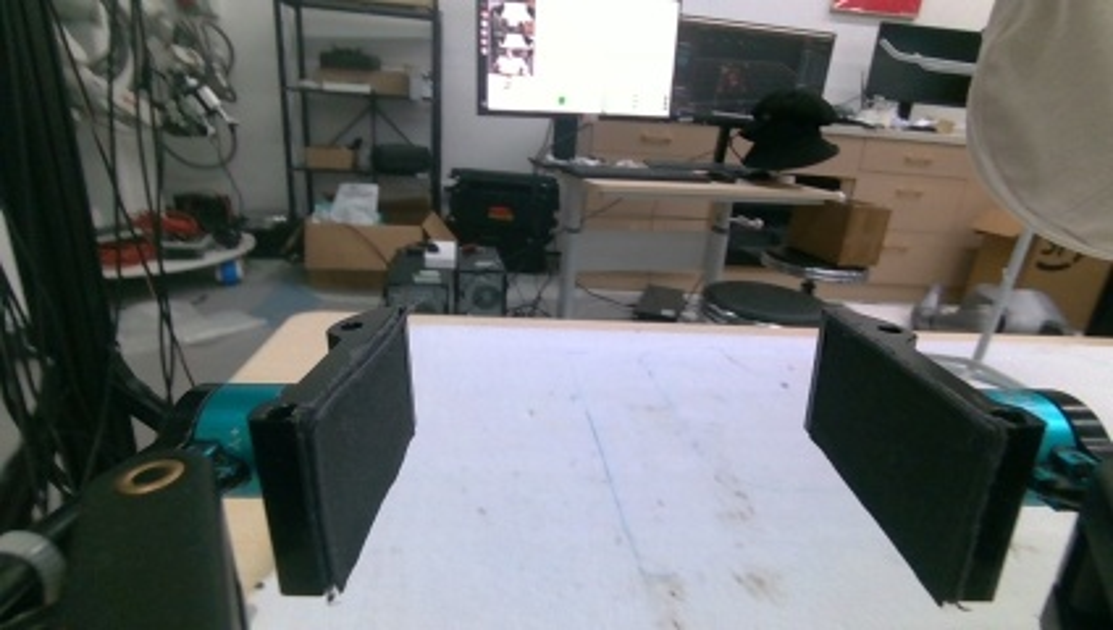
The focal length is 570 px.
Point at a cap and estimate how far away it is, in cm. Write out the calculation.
Pixel: (794, 111)
Edges: (791, 90), (791, 166)
Size in pixels = 166 − 90 = 76 px
True size ≈ 21.0 cm
Depth = focal length × true size / size in pixels = 570 × 21.0 / 76 = 157.5 cm
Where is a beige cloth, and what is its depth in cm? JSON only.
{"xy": [1040, 87], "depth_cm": 23.2}
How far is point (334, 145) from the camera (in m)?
2.926
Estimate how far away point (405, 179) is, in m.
2.926
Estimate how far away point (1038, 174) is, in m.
0.237
